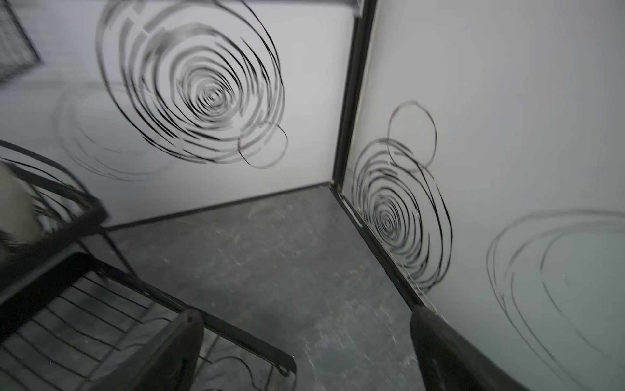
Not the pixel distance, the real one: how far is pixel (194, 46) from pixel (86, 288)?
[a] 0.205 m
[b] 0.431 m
[b] 0.431 m
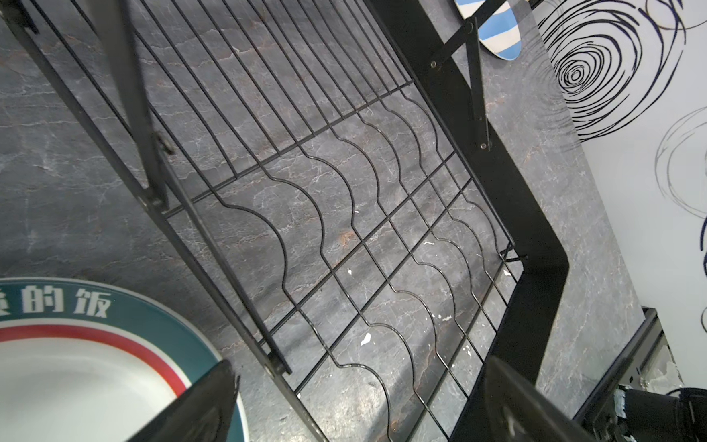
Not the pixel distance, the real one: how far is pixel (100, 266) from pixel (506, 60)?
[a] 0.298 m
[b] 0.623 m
[b] 0.623 m
